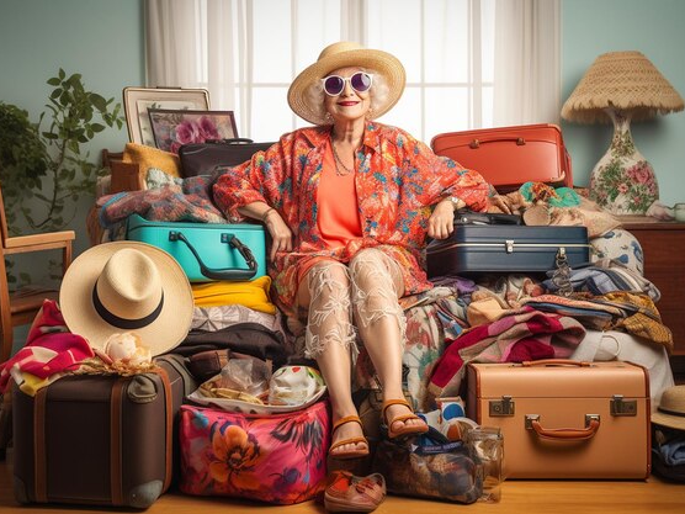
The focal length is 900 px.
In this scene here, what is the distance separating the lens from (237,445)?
236 centimetres

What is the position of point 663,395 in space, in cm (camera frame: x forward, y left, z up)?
(268, -96, -41)

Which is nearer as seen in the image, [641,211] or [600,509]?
[600,509]

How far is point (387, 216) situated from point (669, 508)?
51.7 inches

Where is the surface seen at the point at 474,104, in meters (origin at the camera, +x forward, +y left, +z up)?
(4.65, -0.69, 0.79)

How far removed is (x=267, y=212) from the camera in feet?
10.2

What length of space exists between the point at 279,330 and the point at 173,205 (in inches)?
21.9

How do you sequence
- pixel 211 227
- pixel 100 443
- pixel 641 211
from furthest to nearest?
pixel 641 211 → pixel 211 227 → pixel 100 443

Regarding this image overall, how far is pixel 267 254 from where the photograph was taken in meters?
3.19

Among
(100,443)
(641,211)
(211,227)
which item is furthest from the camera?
(641,211)

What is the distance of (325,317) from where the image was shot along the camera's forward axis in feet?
8.68

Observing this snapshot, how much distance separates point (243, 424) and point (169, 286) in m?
0.55

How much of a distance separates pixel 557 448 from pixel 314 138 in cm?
138

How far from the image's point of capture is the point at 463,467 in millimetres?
2361

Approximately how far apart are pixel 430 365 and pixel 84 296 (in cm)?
107

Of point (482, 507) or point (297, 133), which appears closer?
point (482, 507)

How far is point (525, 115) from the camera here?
4567 mm

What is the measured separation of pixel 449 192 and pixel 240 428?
1240 millimetres

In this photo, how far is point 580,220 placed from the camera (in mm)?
3249

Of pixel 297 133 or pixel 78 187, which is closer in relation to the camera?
pixel 297 133

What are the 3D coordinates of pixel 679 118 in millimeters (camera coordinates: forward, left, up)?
(4541, -1710, 700)

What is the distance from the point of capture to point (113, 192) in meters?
3.59

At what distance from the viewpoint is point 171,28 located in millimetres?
4582
